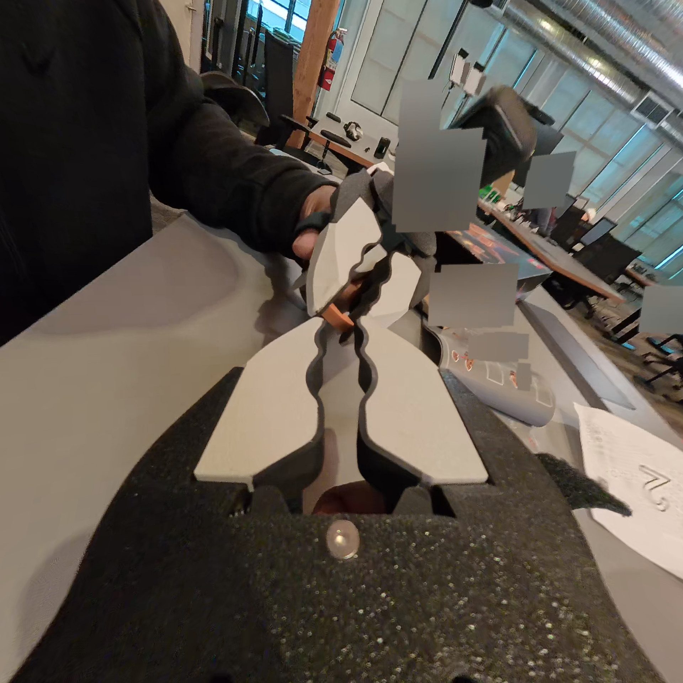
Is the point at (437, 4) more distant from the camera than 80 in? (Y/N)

Y

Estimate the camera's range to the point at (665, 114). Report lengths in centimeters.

I'd say 484.1 cm.

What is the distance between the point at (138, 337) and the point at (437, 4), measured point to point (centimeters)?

It's about 693.1 cm.

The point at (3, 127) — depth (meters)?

0.137 m or so.

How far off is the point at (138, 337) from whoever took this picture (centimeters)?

Estimated at 19.5 cm.

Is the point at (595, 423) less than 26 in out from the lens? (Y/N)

Y

